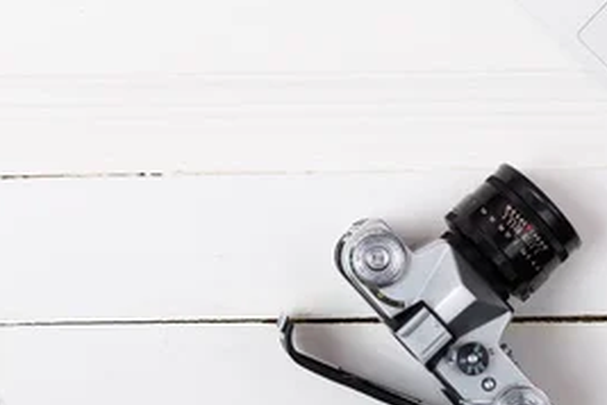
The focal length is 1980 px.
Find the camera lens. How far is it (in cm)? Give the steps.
Location: (510, 233)
Endpoints: (467, 196), (553, 269)
Apparent size = √((553 − 467)² + (269 − 196)²) = 113 px
True size ≈ 5.7 cm
Depth = focal length × true size / apparent size = 1980 × 5.7 / 113 = 99.9 cm
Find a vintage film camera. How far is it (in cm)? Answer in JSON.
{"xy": [460, 306], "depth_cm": 99.9}
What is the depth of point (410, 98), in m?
1.05
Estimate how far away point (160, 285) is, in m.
1.06
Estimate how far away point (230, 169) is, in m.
1.06
